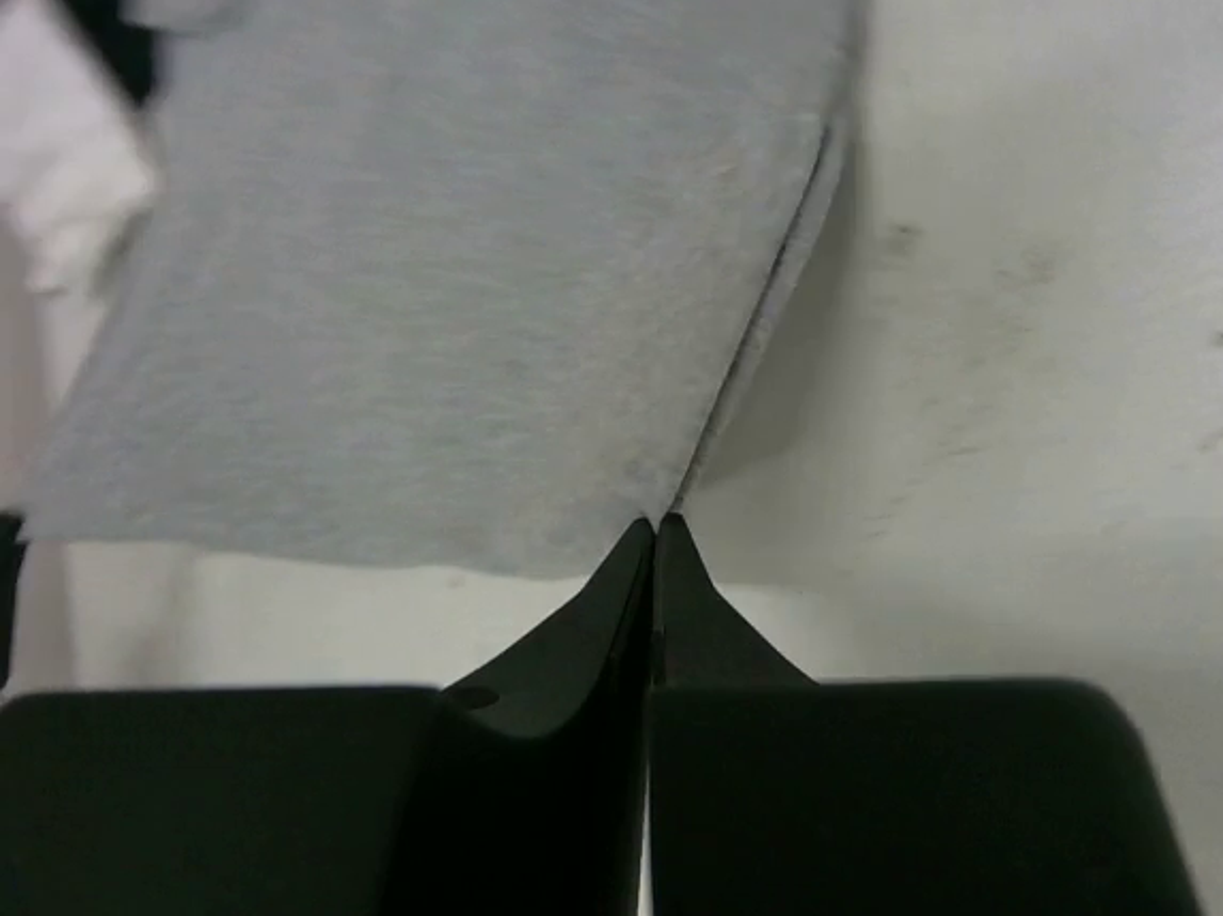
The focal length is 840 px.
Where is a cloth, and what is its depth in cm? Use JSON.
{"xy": [77, 174], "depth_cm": 52.1}
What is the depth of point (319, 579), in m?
0.388
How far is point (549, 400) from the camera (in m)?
0.267
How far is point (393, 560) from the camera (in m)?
0.324
